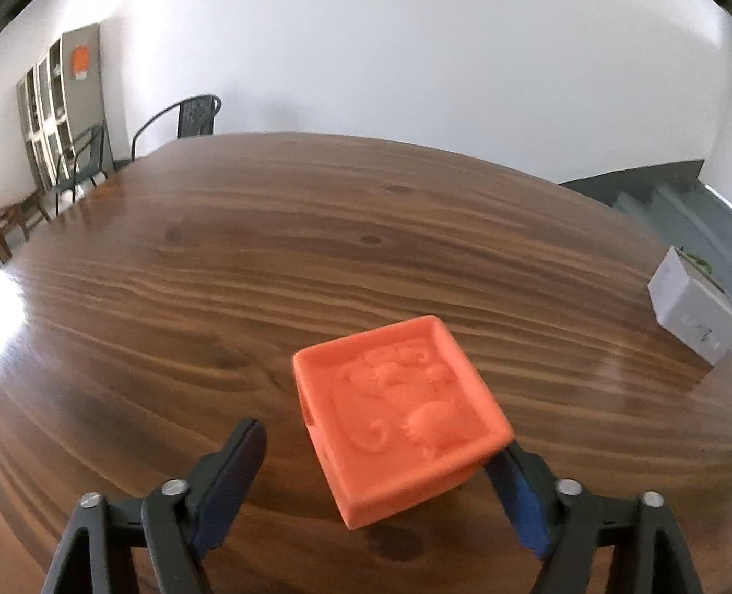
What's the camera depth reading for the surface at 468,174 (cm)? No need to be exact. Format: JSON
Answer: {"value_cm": 39}
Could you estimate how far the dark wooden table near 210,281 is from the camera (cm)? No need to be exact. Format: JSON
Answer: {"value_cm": 20}
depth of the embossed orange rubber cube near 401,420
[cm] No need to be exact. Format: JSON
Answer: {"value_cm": 9}
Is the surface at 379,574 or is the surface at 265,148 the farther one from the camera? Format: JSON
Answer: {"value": "surface at 265,148"}
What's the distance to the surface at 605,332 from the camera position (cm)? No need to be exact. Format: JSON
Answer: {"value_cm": 19}
